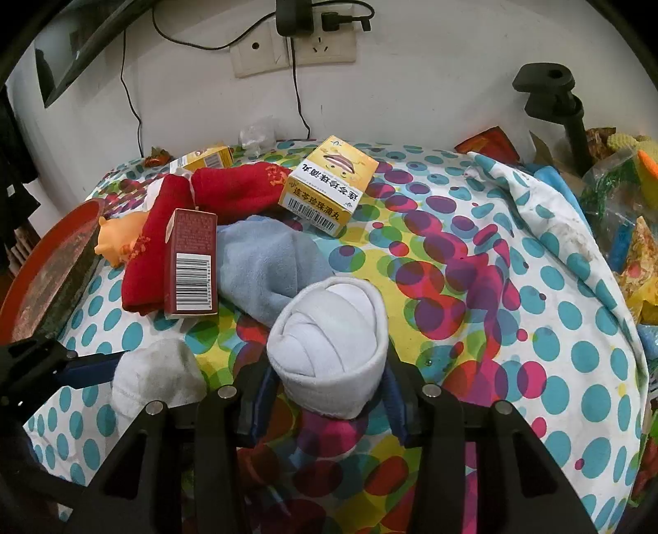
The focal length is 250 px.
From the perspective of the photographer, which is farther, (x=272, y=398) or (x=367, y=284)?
(x=367, y=284)

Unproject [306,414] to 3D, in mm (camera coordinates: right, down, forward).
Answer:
(-10, 64, 107)

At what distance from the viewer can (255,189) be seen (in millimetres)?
188

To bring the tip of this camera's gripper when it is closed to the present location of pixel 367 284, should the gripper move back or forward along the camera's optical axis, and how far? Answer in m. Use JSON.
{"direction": "back", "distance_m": 0.022}

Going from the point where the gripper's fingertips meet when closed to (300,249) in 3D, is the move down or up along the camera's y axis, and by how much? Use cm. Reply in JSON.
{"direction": "up", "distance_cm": 5.1}

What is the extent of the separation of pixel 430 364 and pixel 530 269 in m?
0.117

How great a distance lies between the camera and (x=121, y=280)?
7.19 inches

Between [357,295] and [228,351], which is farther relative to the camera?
[228,351]

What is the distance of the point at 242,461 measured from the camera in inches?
3.63

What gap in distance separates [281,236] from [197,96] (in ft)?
1.192

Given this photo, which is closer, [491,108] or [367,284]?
[367,284]

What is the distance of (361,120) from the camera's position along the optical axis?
11.18 inches

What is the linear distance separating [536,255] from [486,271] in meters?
0.079

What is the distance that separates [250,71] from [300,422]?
15.27 inches

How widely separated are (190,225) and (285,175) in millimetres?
99

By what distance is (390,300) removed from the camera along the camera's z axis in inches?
5.70

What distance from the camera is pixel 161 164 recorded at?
0.371 meters

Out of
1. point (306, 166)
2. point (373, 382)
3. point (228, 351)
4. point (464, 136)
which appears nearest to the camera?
point (373, 382)

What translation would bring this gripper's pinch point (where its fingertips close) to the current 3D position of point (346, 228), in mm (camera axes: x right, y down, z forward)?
(13, -75, 60)

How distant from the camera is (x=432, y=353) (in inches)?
4.72

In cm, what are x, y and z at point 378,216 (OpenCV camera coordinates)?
(4.0, -5.0, 19.5)

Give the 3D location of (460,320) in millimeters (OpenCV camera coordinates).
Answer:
(75, 23, 129)

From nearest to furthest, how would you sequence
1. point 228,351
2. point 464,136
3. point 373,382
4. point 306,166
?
point 373,382 < point 228,351 < point 306,166 < point 464,136

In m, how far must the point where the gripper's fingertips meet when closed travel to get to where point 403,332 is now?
0.040

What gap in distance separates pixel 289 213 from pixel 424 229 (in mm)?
112

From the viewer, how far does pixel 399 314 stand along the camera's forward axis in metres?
0.138

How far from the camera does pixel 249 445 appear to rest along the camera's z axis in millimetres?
63
